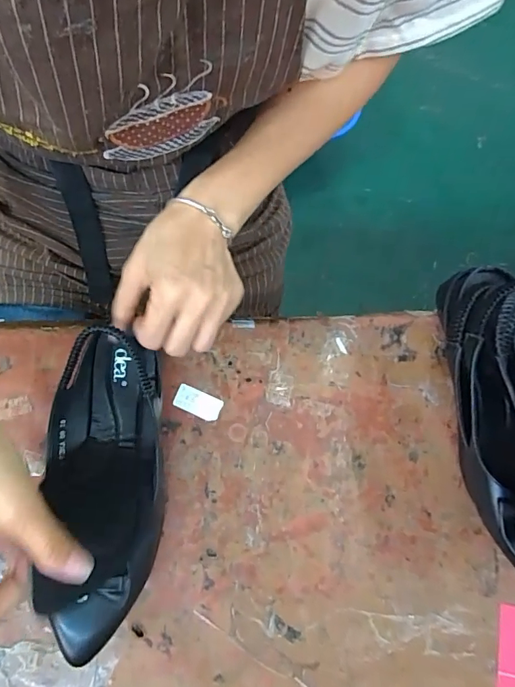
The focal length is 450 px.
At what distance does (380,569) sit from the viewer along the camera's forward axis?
39.3cm

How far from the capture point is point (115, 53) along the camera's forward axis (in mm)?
193

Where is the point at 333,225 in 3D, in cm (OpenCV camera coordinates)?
(18.4, -31.6, 123.1)

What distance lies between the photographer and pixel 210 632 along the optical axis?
355mm

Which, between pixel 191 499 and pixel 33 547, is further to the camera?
pixel 191 499

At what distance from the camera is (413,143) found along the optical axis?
136.2 centimetres

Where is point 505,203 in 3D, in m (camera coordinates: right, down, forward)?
(0.686, -0.406, 1.413)

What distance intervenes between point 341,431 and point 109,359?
0.210 meters

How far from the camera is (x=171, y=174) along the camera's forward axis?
38.0 cm

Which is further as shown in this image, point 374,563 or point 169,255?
point 374,563

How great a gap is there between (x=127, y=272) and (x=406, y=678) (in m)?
0.381

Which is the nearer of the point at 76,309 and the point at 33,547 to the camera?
the point at 33,547

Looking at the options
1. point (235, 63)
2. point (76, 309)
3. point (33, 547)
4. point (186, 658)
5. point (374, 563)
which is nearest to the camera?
point (33, 547)

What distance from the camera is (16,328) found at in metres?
0.373

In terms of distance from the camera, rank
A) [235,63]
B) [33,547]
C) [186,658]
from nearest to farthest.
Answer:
[33,547]
[235,63]
[186,658]

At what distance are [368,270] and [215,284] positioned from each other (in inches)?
38.64

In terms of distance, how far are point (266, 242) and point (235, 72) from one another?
23.6cm

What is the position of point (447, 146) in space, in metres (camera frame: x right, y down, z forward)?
(0.529, -0.576, 1.396)

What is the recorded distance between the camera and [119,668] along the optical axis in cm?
33.7

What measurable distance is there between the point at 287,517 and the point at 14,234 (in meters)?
0.380

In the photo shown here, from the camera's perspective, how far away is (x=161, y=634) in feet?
1.138

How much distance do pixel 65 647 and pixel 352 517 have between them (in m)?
0.240

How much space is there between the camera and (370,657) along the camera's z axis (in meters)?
0.379
